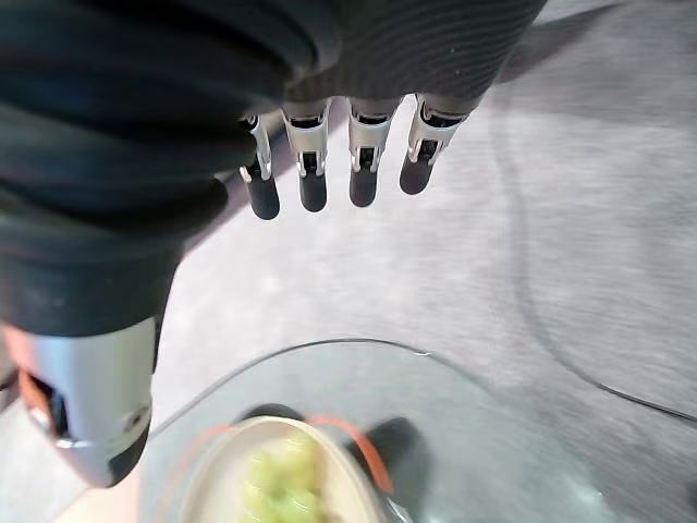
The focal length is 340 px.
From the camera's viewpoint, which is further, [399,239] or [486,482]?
[399,239]

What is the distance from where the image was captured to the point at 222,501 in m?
0.29

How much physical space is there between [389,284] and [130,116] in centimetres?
76.1

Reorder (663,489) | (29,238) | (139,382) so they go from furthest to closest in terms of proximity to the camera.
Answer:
(663,489) → (139,382) → (29,238)

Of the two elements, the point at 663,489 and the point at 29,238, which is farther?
the point at 663,489

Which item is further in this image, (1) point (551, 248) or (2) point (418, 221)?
(2) point (418, 221)

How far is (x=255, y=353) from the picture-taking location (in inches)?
37.72

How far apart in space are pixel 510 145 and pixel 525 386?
0.50 metres

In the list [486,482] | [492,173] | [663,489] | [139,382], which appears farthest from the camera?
[492,173]

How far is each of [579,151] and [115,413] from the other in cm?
83.7

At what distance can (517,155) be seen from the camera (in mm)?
729

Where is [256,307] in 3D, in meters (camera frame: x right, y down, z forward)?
(-0.223, 0.092, 1.025)

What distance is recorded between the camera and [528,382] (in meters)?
0.57

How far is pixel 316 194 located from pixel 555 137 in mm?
733

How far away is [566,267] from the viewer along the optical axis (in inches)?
23.83

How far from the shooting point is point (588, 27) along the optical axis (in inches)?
29.15

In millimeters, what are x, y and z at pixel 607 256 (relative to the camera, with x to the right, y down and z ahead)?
(466, -34, 578)

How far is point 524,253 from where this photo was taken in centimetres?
65.1

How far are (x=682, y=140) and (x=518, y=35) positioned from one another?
76.9cm

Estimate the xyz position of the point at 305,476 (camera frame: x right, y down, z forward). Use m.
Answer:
(-0.018, 0.145, 0.250)

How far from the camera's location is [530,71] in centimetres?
78.3

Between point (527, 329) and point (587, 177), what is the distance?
12.22 inches

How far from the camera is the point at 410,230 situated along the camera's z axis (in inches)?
31.95
